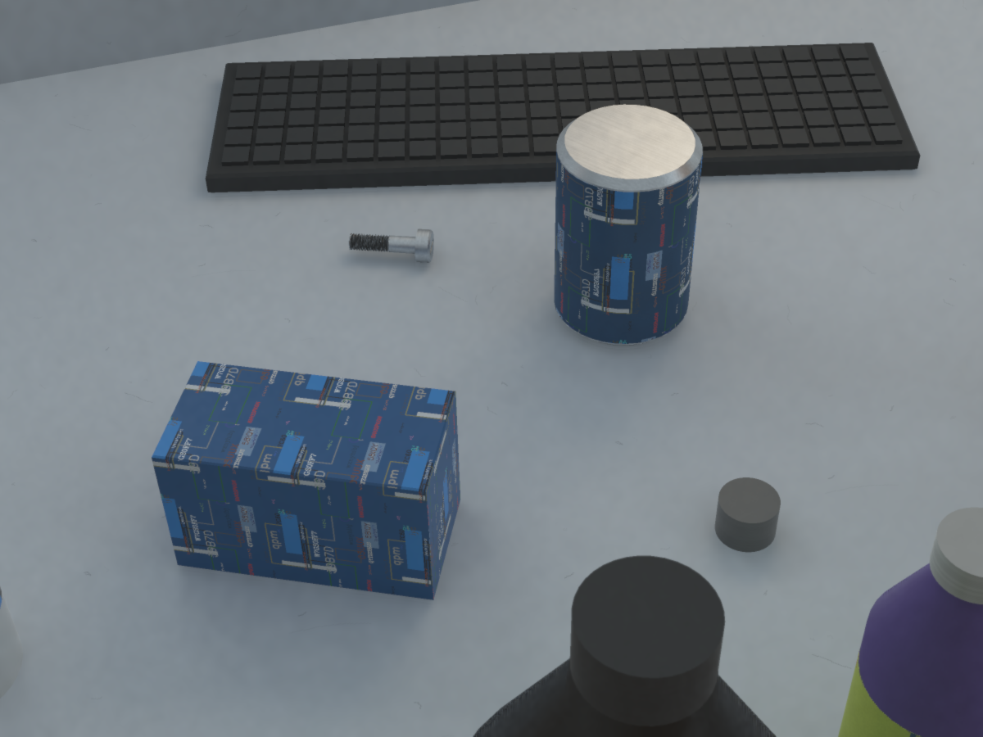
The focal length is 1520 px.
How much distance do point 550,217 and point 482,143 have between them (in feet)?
0.22

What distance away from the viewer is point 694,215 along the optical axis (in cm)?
78.1

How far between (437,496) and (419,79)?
0.40 meters

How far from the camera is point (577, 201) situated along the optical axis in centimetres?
76.2

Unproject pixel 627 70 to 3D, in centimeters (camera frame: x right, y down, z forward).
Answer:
(8.8, -19.5, 98.9)

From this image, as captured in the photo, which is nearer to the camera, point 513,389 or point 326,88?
point 513,389

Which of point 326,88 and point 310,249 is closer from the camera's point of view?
point 310,249

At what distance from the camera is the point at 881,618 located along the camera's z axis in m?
0.52

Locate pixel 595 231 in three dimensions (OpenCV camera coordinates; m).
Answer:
(0.053, -0.069, 0.765)

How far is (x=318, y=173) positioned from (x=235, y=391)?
10.35 inches

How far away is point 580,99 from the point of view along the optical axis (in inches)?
37.98

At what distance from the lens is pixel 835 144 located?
36.46 inches

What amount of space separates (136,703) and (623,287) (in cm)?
31.8

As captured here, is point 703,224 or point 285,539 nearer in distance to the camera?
point 285,539

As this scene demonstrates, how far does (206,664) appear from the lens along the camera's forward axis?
0.67 m

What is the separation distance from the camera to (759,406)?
30.78 inches

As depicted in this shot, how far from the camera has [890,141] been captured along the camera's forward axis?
926 mm
